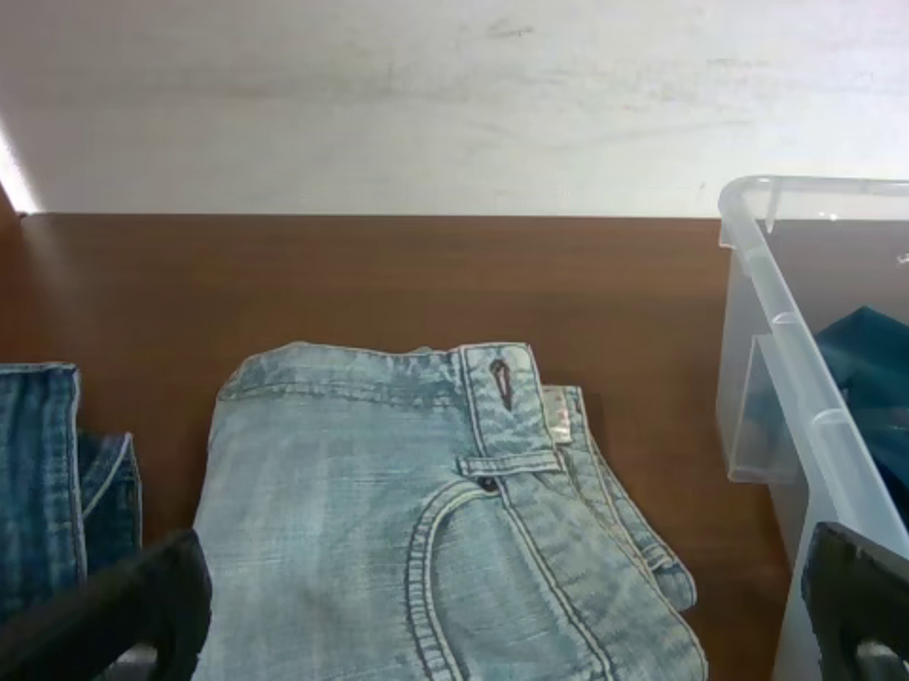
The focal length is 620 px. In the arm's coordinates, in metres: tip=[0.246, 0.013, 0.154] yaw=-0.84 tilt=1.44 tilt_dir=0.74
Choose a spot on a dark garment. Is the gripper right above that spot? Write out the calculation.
Dark garment: at (19, 483)
Going straight down, the gripper lands: below the picture
Error right in the picture ≈ -0.214 m
Error up in the picture ≈ 0.122 m
Picture right, in the arm's axes = (cos(yaw), sin(yaw)) = (cos(-0.84), sin(-0.84)) = (0.667, -0.745)
Picture up, in the arm's axes = (-sin(yaw), cos(yaw)) = (0.745, 0.667)
Move = error right * picture right + error up * picture up = -0.214 * (0.667, -0.745) + 0.122 * (0.745, 0.667) = (-0.052, 0.241) m
Target = tip + move = (0.246, 0.013) + (-0.052, 0.241) = (0.194, 0.254) m
Distance to move = sqrt((-0.052)^2 + 0.241^2) = 0.247 m
Lined up (within 0.02 m)? 0.247 >= 0.02, so no
